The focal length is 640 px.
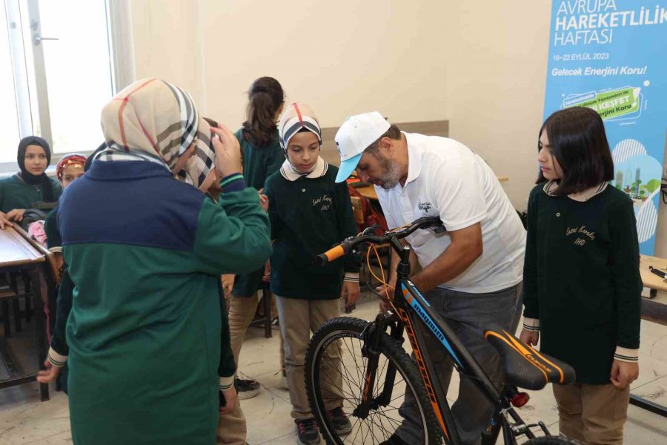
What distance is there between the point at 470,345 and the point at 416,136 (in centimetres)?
68

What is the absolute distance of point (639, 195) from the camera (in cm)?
448

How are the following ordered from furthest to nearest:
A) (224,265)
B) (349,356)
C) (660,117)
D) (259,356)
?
(660,117), (259,356), (349,356), (224,265)

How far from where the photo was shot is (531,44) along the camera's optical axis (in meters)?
5.46

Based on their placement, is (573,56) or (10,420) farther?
(573,56)

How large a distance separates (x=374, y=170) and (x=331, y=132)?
11.4ft

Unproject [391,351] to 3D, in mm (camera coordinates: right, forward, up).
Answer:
(176, 1946, -389)

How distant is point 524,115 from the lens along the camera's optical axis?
5.62 m

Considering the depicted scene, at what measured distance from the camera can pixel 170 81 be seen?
454 centimetres

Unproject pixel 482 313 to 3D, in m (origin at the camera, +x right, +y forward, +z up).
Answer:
(0.47, 2.03, -0.29)

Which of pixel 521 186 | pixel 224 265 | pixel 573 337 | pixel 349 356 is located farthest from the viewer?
pixel 521 186

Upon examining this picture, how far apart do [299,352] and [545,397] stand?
1265mm

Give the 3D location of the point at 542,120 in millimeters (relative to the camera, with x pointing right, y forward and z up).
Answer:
(1760, 5434, 860)

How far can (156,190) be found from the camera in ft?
4.21

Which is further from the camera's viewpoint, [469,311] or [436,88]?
[436,88]

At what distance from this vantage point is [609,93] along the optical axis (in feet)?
15.1

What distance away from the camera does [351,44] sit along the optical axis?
5449mm

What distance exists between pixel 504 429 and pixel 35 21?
4043 mm

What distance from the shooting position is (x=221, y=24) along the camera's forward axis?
4625 millimetres

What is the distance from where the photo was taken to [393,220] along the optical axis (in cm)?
216

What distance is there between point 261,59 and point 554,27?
2.24m

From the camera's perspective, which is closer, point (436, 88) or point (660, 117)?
point (660, 117)

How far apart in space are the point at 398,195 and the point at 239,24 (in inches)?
124
